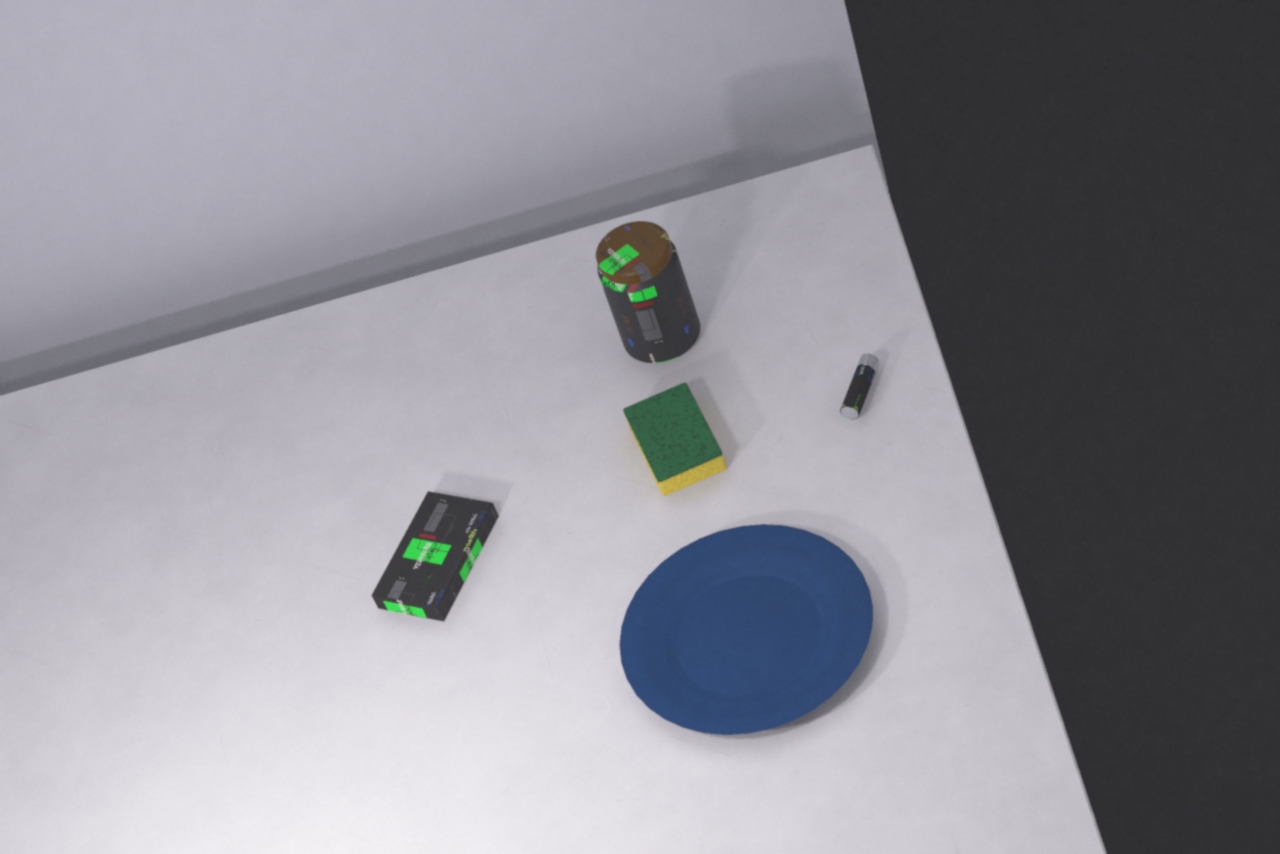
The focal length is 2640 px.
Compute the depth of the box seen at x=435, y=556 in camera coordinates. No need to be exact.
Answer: 2.4 m
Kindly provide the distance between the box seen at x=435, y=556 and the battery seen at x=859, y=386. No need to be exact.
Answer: 0.4 m
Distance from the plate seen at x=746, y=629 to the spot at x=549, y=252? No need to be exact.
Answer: 0.5 m
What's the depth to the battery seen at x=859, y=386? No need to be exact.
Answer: 2.4 m
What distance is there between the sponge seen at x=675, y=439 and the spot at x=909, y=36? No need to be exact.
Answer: 1.6 m
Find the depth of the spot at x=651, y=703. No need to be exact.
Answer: 2.2 m
